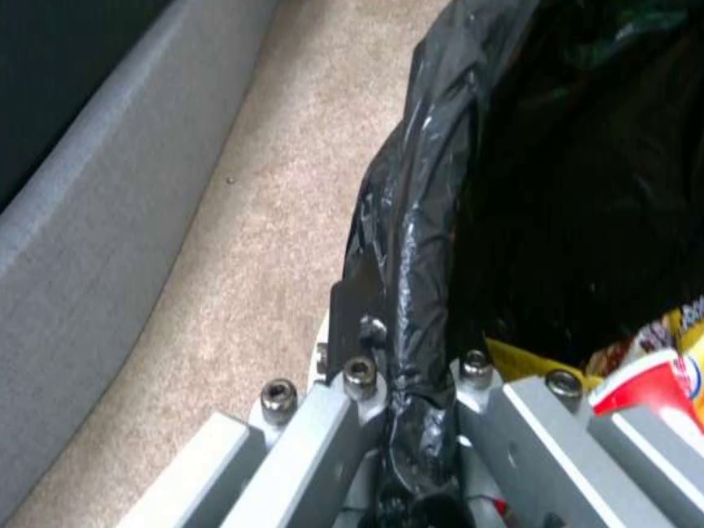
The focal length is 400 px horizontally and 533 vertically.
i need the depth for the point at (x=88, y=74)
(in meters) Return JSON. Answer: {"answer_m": 0.411}
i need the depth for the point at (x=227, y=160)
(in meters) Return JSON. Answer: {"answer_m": 0.635}
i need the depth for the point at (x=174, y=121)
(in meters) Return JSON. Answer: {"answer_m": 0.511}
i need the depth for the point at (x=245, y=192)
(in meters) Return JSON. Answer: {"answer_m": 0.594}
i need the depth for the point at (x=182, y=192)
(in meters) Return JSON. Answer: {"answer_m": 0.546}
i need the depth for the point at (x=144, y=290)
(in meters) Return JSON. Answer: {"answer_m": 0.497}
